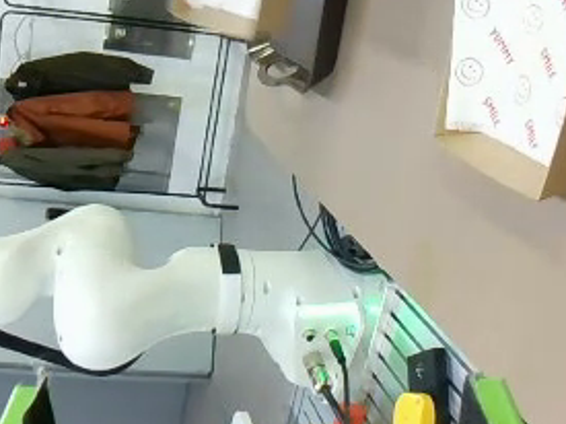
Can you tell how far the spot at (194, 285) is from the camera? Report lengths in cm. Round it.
91
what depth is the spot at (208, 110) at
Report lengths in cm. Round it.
432
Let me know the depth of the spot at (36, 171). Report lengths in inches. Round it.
154
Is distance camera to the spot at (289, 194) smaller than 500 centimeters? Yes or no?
Yes.
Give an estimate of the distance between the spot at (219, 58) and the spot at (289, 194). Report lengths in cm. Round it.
120
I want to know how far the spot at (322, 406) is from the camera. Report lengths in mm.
971
